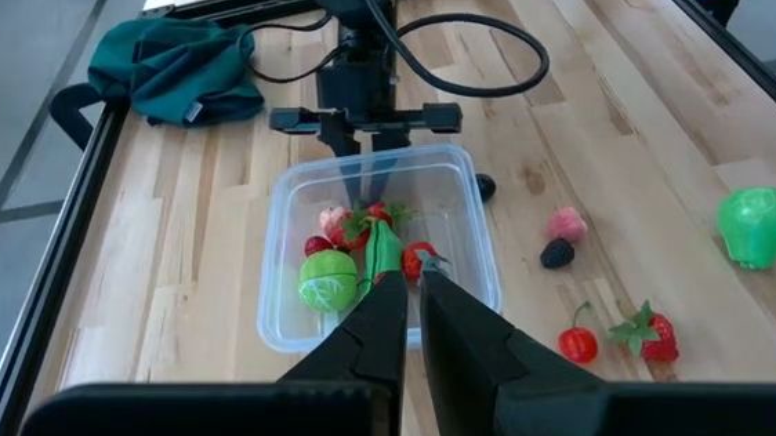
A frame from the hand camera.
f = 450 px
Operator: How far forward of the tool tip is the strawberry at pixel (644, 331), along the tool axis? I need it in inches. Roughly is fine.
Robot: 7 inches
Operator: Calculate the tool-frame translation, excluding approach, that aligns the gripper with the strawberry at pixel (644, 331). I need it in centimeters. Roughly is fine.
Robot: right by 18 centimeters, down by 13 centimeters
